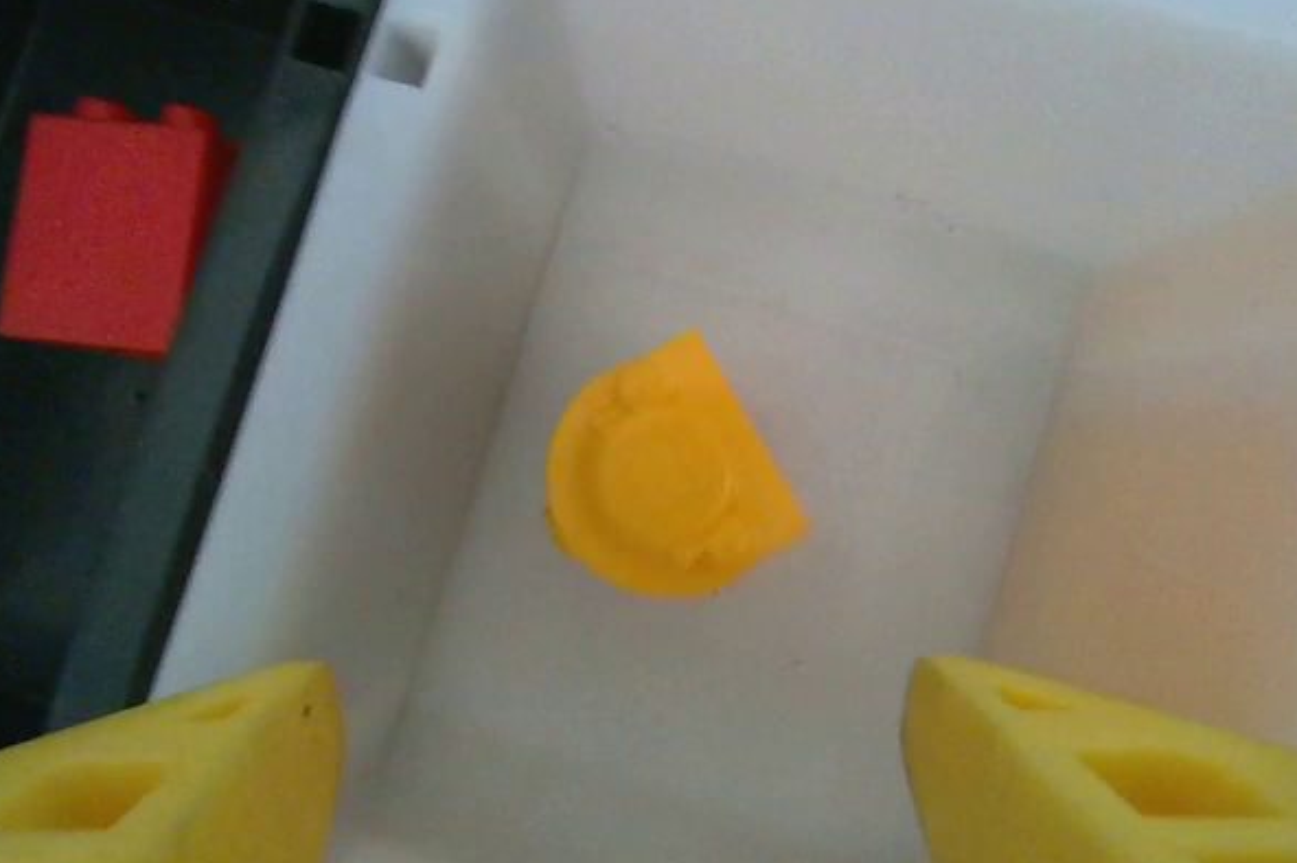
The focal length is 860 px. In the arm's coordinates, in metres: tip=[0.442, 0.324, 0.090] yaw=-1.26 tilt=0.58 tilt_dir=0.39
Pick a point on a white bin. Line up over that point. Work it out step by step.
White bin: pixel (958, 156)
Going straight down, the gripper lands at: (638, 610)
Error right in the image ≈ 0.052 m
Error up in the image ≈ 0.073 m
Image right, in the arm's axes = (cos(yaw), sin(yaw)) = (cos(-1.26), sin(-1.26)) = (0.306, -0.952)
Image up, in the arm's axes = (-sin(yaw), cos(yaw)) = (0.952, 0.306)
Move = error right · image right + error up · image up = 0.052 · (0.306, -0.952) + 0.073 · (0.952, 0.306) = (0.085, -0.027) m
Goal = tip + move = (0.442, 0.324) + (0.085, -0.027) = (0.527, 0.297) m
Distance to move = √(0.085² + (-0.027)²) = 0.089 m
Lined up already (within 0.02 m)? 0.089 ≥ 0.02, so no
